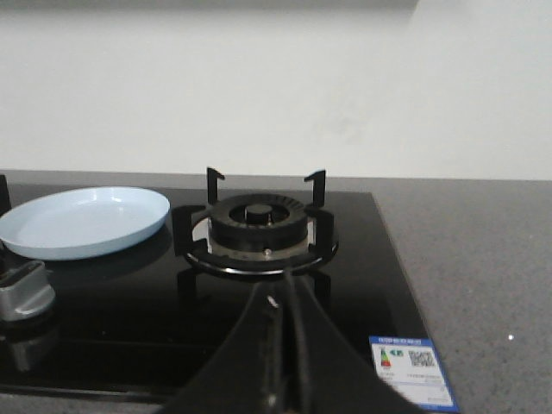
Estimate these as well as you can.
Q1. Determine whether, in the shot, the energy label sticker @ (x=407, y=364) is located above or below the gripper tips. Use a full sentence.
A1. The energy label sticker @ (x=407, y=364) appears below the gripper tips in the shot.

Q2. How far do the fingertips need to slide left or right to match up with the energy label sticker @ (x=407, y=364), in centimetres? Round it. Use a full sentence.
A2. Compared with the fingertips, the energy label sticker @ (x=407, y=364) sits off to the side by 9cm right.

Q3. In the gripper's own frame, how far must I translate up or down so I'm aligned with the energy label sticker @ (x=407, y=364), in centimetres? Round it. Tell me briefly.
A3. The gripper should go 14cm down.

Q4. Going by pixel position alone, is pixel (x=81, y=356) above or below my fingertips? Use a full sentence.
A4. In the photo, pixel (x=81, y=356) is below the fingertips.

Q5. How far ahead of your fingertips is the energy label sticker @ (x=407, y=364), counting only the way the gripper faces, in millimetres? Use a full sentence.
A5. Projected onto the approach axis, the distance from the fingertips to the energy label sticker @ (x=407, y=364) comes to 136mm.

